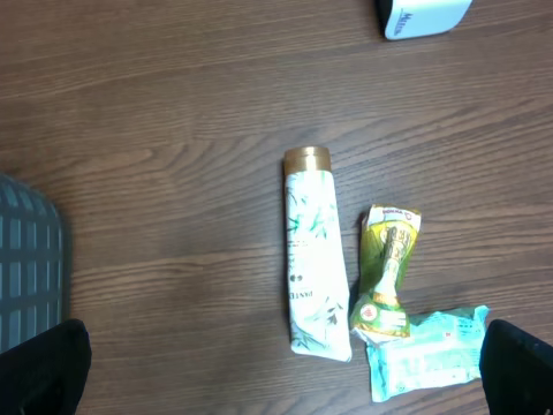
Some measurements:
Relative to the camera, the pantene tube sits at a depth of 14.2 inches.
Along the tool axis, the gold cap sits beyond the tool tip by 11.4 inches.
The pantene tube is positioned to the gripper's right.
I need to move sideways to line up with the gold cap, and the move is 1.1 inches right.
